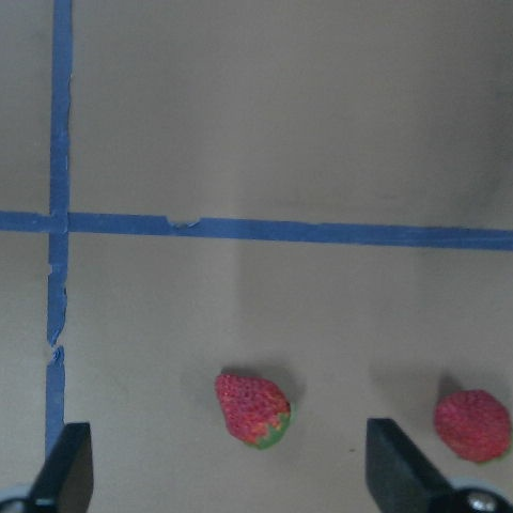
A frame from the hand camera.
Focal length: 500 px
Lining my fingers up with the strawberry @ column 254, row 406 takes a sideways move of 17 mm right.
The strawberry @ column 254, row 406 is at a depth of 224 mm.
